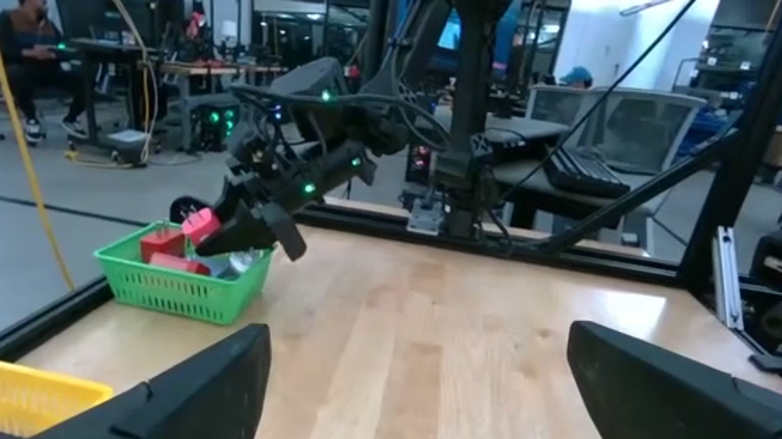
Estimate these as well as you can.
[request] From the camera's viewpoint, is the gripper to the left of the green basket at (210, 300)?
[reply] No.
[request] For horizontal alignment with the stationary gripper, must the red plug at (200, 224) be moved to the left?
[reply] No.
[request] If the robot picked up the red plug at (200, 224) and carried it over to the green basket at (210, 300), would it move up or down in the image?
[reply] Down.
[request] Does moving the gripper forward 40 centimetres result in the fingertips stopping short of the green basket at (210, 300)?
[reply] No.
